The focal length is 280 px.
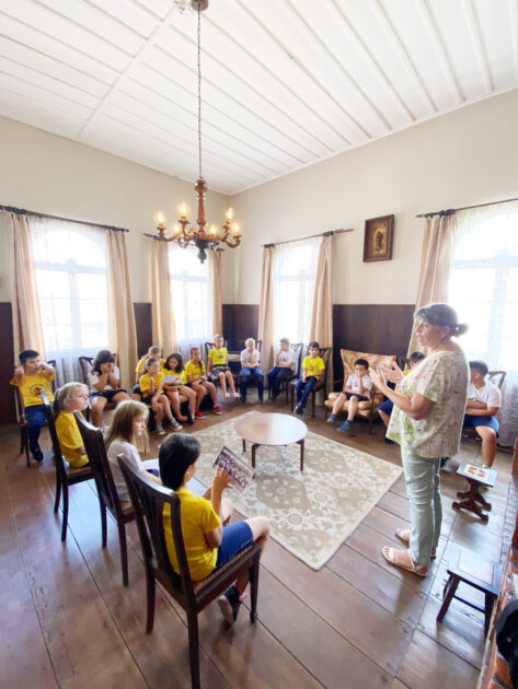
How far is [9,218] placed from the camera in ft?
10.4

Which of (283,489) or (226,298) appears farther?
(226,298)

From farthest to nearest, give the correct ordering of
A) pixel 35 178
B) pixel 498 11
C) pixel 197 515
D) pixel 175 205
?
1. pixel 175 205
2. pixel 35 178
3. pixel 498 11
4. pixel 197 515

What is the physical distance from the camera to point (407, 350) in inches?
137

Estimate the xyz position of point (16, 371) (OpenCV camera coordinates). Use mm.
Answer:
(-2434, 270, 2781)

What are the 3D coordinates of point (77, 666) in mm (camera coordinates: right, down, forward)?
(-765, 1356, 1163)

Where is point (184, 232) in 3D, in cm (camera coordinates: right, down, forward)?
(-63, -95, 235)

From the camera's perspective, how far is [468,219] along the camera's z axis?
300cm

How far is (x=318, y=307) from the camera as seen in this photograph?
4.18m

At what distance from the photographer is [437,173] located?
3.18 meters

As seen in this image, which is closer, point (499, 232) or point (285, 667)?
point (285, 667)

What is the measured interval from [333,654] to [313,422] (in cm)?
245

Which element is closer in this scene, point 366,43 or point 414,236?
point 366,43

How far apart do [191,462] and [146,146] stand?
4.30 m

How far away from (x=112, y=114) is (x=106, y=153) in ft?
3.14

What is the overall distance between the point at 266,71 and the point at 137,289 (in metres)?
3.17

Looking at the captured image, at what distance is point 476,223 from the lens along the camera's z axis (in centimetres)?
297

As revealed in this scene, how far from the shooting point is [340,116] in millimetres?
3119

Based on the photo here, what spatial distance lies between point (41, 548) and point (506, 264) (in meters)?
4.58

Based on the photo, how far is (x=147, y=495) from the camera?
103 cm

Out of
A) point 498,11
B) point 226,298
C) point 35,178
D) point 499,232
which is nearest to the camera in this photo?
point 498,11

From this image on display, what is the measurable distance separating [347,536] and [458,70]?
13.1 feet

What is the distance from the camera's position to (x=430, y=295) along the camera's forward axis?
3.25 m
